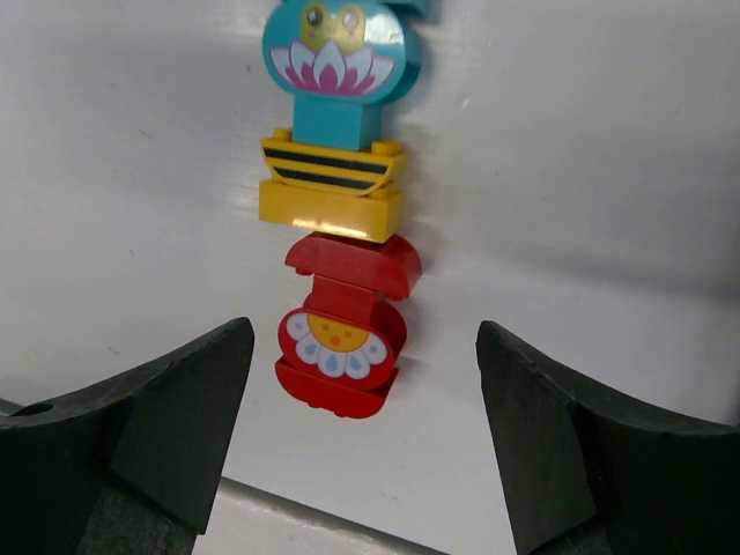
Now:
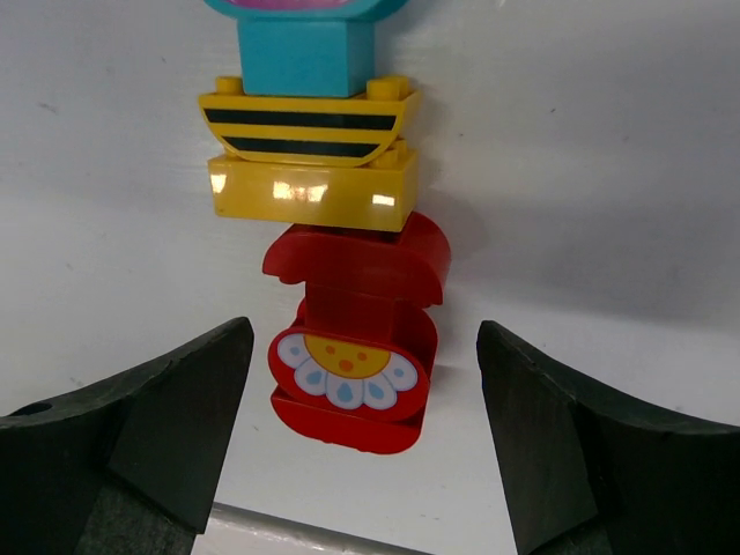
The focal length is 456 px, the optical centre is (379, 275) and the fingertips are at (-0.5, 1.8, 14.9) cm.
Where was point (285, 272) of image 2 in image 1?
[300, 265]
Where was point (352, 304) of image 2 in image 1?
[344, 293]
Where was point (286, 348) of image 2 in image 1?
[292, 324]
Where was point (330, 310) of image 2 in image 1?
[328, 296]
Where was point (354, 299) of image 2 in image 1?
[347, 289]
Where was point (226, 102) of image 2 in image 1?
[278, 145]
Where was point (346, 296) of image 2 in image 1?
[341, 287]
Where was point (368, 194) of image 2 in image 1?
[364, 215]
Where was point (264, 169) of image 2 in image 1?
[297, 191]
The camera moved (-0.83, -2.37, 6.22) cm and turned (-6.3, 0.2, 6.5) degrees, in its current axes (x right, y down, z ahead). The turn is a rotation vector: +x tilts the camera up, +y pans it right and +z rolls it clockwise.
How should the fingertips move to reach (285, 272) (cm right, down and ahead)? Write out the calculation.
Match in image 1: (300, 265)
Lens distortion: small
With the camera's turn undone = (300, 265) rotated by (6.3, -0.2, -6.5) degrees = (294, 224)
Parallax in y = 224 - 272 = -48 px
Pixels from centre = 224 - 275 = -51 px
Depth = (focal length * move down - pixels from centre * move ahead) / parallax = (456 * (-2.37) - (-51) * 6.22) / (-48) = (-1080.72 - (-317.22)) / (-48) = -763.5 / (-48) = 15.9 cm
Right of the camera = (x - centre x) * depth / focal length = (285 - 379) * 15.9 / 456 = -3.3 cm
Down from the camera = (y - centre y) * depth / focal length = (272 - 275) * 15.9 / 456 = -0.1 cm
Offset = (right, down, depth) - fingertips = (-3.3, -0.1, 15.9) - (-0.5, 1.8, 14.9) = (-2.8, -1.9, 1.0) cm
Between the fingers? no
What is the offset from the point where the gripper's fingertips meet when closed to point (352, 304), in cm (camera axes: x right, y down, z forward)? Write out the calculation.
Match in image 1: (344, 293)
Lens distortion: small
With the camera's turn undone = (344, 293) rotated by (6.3, -0.2, -6.5) degrees = (342, 247)
Parallax in y = 247 - 304 = -57 px
Pixels from centre = 247 - 275 = -28 px
Depth = (focal length * move down - pixels from centre * move ahead) / parallax = (456 * (-2.37) - (-28) * 6.22) / (-57) = (-1080.72 - (-174.16)) / (-57) = -906.56 / (-57) = 15.9 cm
Right of the camera = (x - centre x) * depth / focal length = (352 - 379) * 15.9 / 456 = -0.9 cm
Down from the camera = (y - centre y) * depth / focal length = (304 - 275) * 15.9 / 456 = 1.0 cm
Offset = (right, down, depth) - fingertips = (-0.9, 1.0, 15.9) - (-0.5, 1.8, 14.9) = (-0.4, -0.8, 1.0) cm
Between the fingers? maybe
